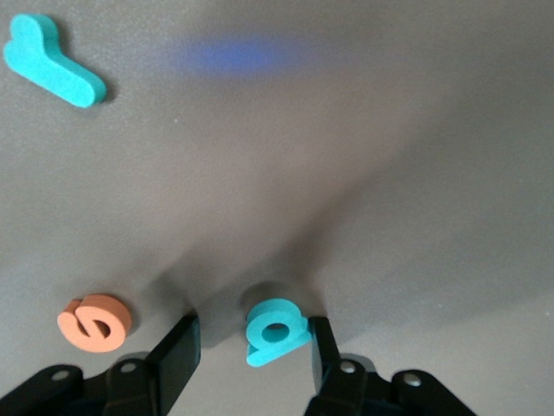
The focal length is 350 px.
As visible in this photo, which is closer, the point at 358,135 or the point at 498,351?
the point at 358,135

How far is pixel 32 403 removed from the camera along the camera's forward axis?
3.77 inches

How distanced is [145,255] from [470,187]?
124 millimetres

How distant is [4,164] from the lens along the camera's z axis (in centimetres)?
11.9

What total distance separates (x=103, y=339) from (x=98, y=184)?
67 millimetres

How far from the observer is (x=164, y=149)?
0.118 meters

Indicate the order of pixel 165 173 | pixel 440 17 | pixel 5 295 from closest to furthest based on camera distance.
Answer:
pixel 440 17
pixel 165 173
pixel 5 295

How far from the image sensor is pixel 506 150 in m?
0.120

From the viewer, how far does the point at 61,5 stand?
0.099m

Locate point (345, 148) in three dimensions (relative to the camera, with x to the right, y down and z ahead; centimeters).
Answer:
(2.3, -2.0, 11.9)

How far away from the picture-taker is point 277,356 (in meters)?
0.152

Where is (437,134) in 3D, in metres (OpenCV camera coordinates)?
(0.054, -0.025, 0.117)

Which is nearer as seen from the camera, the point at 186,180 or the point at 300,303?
the point at 186,180

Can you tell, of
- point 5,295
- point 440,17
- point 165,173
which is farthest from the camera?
point 5,295

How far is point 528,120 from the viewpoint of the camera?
11.5cm

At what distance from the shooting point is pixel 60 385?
10.2 cm

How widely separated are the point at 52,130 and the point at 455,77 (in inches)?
5.14

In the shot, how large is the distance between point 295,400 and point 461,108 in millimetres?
153

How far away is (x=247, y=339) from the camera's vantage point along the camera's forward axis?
0.513 feet

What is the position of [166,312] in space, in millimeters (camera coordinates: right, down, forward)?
(-47, 44, 149)

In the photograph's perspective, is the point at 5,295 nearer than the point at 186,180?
No

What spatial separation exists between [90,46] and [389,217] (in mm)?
113
